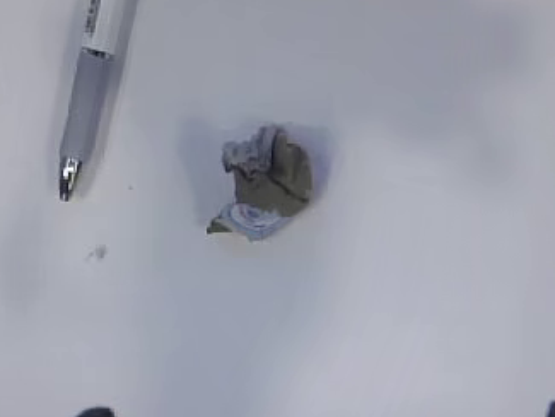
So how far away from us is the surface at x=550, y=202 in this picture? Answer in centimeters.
31

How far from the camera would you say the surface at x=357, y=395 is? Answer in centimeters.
32

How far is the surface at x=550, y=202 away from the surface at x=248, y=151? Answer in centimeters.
11

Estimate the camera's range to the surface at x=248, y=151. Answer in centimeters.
30

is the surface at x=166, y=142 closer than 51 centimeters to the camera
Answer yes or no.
Yes.

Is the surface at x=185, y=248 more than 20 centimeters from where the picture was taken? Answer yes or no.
Yes.

